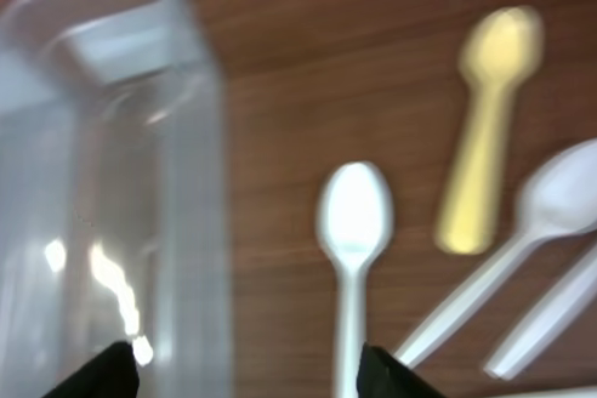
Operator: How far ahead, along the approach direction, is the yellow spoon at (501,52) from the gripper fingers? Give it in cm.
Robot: 20.3
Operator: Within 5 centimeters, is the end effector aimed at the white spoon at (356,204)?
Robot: No
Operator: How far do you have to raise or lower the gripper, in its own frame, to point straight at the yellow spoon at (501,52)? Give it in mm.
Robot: 63 up
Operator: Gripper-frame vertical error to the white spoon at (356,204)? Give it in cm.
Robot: 2.3 down
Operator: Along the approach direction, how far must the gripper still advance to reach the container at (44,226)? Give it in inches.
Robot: 8.7
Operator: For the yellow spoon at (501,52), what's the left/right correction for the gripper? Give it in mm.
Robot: 164 right
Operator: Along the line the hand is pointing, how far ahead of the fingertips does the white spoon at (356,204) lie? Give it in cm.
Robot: 15.4
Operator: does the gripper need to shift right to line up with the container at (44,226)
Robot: No
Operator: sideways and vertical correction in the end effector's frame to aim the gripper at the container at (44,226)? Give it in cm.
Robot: 17.0 left, then 7.2 down
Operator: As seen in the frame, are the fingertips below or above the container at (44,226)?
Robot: Below
